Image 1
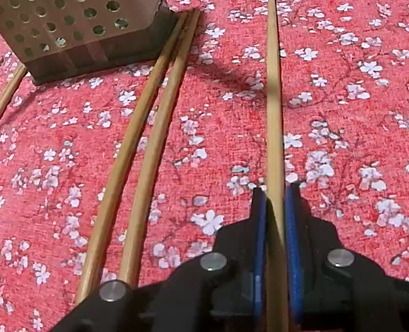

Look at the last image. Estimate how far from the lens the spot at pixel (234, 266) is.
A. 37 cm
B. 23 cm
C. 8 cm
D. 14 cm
C

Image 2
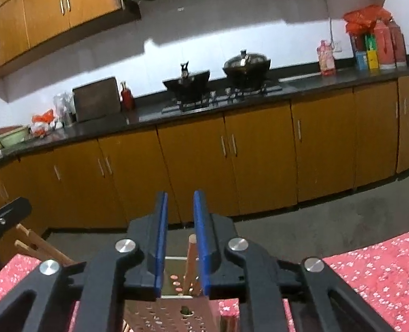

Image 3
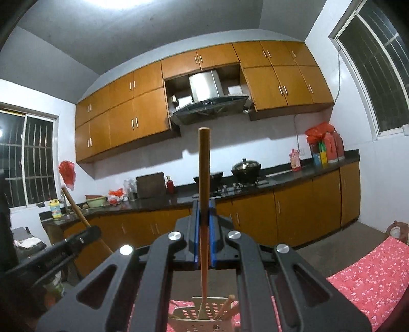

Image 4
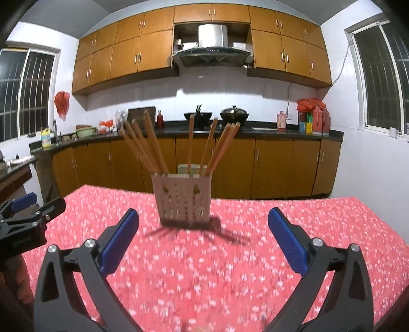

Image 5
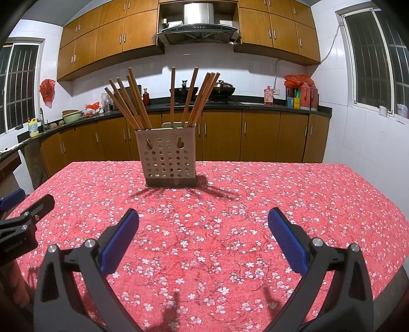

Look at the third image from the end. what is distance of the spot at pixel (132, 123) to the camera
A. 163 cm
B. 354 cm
A

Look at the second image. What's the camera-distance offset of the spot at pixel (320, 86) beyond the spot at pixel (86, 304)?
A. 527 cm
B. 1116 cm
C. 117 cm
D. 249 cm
C

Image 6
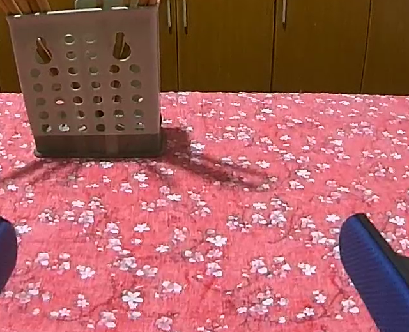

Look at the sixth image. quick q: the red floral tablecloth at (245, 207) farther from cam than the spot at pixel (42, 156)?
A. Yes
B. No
B

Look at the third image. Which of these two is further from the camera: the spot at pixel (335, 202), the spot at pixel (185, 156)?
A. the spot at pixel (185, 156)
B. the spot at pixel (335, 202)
A

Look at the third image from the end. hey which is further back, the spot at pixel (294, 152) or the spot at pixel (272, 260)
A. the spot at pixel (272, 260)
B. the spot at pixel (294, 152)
B

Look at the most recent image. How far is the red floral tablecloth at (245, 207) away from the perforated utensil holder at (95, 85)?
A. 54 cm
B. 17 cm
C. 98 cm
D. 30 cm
B

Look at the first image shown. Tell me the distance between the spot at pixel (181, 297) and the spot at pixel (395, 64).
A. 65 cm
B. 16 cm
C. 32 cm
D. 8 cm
B

